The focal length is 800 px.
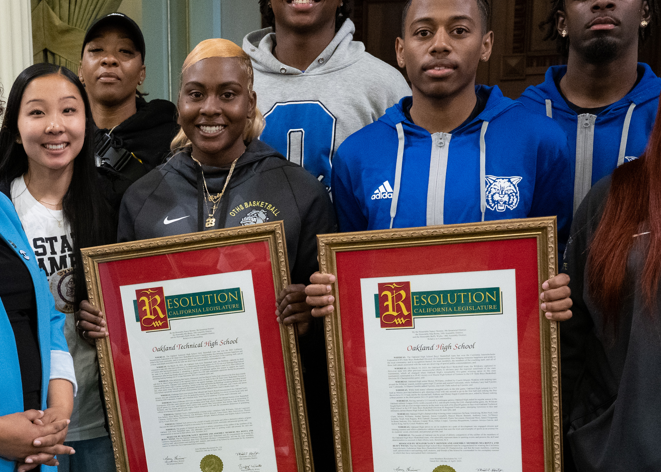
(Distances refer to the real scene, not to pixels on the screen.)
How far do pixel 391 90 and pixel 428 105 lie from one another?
1.62 feet

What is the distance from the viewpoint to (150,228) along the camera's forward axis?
1.96 m

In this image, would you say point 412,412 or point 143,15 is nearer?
point 412,412

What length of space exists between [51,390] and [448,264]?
0.88 m

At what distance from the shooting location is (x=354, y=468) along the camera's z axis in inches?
72.6

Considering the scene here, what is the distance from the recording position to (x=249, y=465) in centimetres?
185

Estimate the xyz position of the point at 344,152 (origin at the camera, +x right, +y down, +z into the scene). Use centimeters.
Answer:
(4, -21, 206)

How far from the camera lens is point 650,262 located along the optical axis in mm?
1597

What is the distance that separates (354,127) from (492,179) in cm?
57

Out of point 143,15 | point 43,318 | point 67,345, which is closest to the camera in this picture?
point 43,318

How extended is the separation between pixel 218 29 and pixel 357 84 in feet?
11.2

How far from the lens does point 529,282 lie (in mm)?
1710

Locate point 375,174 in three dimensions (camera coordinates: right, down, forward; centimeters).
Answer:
(11, -15, 197)

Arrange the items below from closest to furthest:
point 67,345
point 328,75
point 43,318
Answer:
1. point 43,318
2. point 67,345
3. point 328,75

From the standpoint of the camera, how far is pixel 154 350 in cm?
185

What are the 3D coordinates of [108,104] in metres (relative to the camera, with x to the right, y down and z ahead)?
(-0.69, -0.41, 2.52)

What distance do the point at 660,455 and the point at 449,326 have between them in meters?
0.49

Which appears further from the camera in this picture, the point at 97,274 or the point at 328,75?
the point at 328,75

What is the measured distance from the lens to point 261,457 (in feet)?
6.06

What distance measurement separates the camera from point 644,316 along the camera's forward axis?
1585mm

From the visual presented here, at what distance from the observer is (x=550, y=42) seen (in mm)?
4799

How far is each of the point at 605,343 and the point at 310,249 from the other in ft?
2.32

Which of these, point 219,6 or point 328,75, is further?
point 219,6
